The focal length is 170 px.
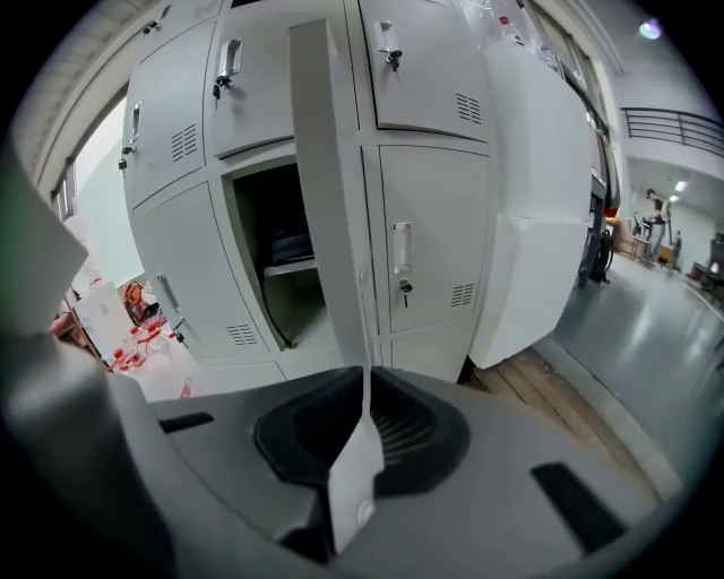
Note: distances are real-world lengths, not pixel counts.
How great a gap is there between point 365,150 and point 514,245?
390 mm

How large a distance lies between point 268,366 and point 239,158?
0.51 metres

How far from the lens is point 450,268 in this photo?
386 millimetres

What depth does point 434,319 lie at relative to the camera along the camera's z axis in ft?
1.47

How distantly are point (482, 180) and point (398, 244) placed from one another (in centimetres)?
25.2

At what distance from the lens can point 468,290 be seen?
1.401ft

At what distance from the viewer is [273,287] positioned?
0.42 m

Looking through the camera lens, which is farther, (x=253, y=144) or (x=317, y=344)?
(x=317, y=344)

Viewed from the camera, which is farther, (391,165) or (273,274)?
(273,274)

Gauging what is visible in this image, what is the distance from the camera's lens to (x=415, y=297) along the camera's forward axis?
404 millimetres

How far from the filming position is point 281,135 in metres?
0.21

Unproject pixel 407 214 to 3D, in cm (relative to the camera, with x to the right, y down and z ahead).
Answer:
(8.3, -14.1, 31.7)

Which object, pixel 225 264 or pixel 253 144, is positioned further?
pixel 225 264

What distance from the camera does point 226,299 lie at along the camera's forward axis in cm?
32.5

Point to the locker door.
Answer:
(327, 191)

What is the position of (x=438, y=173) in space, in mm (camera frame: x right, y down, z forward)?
(144, -224, 289)

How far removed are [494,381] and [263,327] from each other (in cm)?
83.7

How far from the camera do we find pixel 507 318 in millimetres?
420
